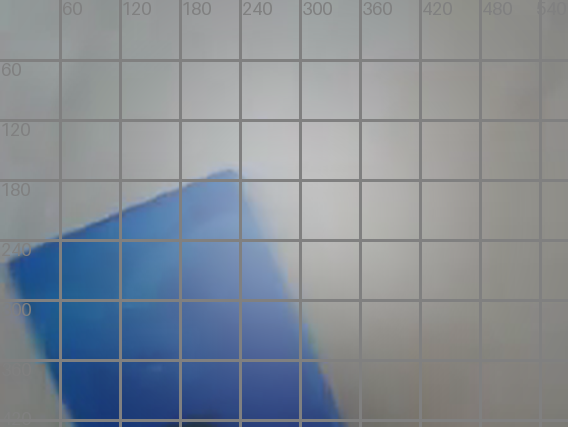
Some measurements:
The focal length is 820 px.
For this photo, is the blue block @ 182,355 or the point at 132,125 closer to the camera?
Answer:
the blue block @ 182,355
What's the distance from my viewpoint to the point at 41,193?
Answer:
about 12.7 cm
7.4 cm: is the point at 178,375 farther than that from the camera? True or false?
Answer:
true
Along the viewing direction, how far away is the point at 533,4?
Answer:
about 13.4 cm
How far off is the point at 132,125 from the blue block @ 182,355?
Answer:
about 4.1 cm
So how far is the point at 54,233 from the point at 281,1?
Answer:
about 5.0 cm
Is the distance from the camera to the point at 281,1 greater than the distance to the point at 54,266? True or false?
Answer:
true
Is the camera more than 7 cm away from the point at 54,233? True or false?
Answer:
true
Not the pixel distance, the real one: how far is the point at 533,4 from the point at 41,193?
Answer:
about 8.3 cm
